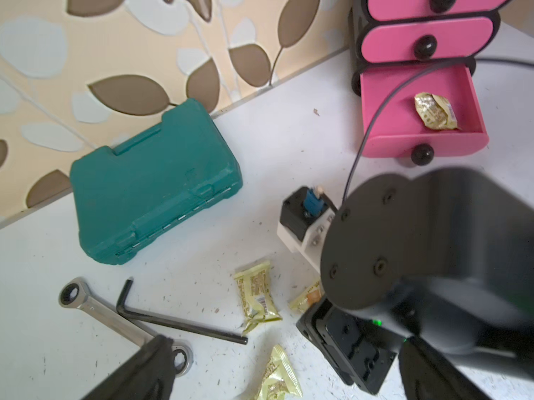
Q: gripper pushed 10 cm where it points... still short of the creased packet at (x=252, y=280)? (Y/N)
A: Y.
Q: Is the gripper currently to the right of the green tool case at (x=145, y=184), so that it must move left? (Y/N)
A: Y.
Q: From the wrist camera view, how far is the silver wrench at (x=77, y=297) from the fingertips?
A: 39.9 cm.
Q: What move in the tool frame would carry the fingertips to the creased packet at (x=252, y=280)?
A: Left: 4.7 cm / down: 13.0 cm / forward: 18.1 cm.
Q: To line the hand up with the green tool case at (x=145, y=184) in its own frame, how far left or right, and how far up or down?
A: Left: 21.4 cm / down: 3.9 cm.
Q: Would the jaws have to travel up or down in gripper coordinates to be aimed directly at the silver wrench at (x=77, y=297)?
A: Down.
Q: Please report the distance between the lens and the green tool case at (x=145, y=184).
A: 35.8 cm.
